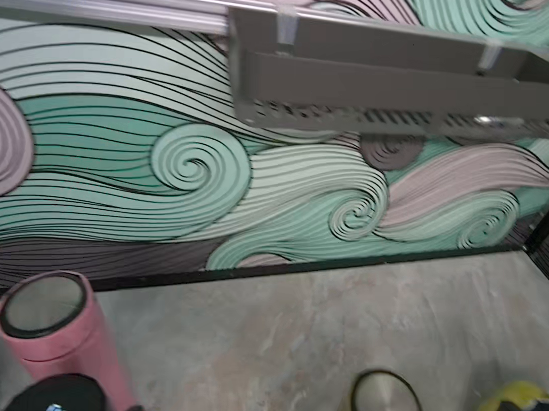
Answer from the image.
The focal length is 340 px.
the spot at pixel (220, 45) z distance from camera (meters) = 0.423
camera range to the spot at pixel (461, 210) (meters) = 0.659
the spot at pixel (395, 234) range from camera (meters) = 0.670
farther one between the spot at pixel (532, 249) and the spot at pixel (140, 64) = spot at pixel (532, 249)
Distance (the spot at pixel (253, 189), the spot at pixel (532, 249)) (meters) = 0.687
